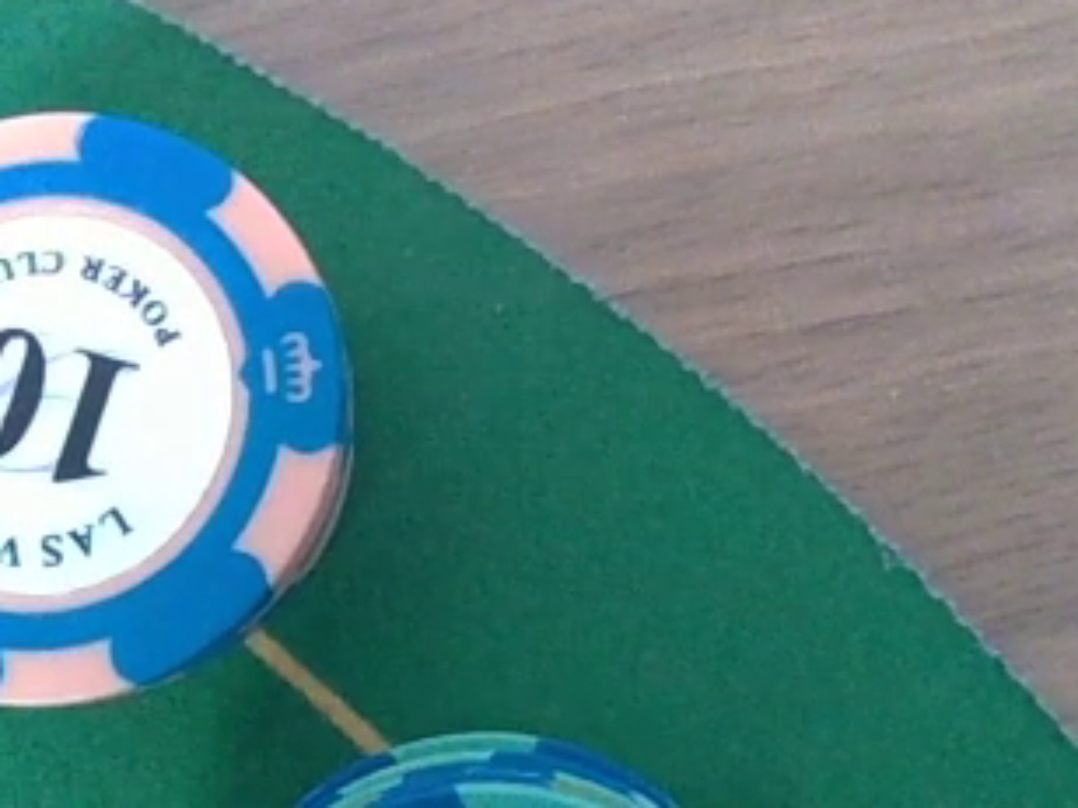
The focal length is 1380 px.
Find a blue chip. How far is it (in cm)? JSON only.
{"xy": [61, 372], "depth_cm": 9.0}
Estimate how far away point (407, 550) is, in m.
0.10
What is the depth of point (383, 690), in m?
0.10
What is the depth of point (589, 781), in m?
0.09
